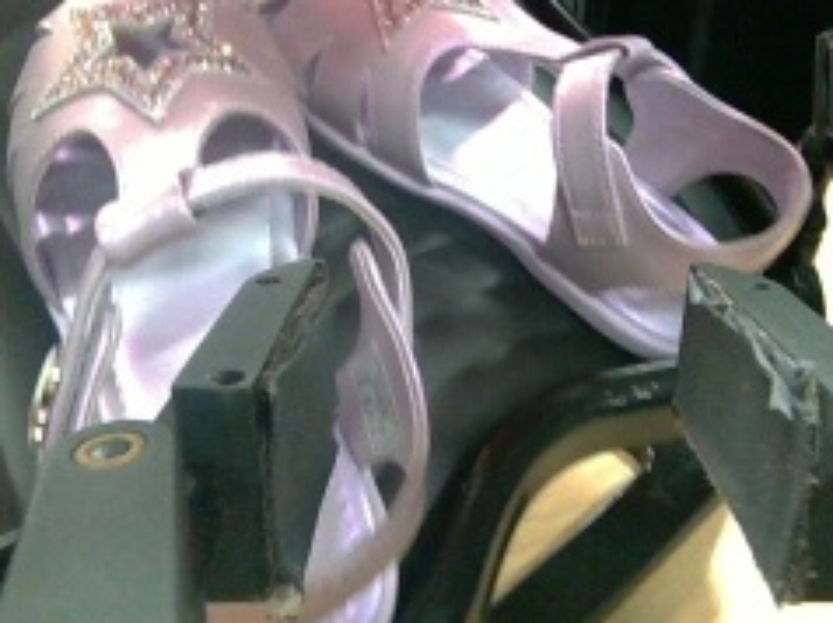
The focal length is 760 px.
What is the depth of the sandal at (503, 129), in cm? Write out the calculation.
Real size ≈ 5.7 cm
Endpoints: (449, 207), (568, 38)
Apparent size = √((568 - 449)² + (207 - 38)²) = 207 px
Depth = focal length · real size / apparent size = 760 · 5.7 / 207 = 20.9 cm
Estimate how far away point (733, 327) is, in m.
0.097
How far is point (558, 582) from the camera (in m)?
0.272
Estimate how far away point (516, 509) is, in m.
0.186
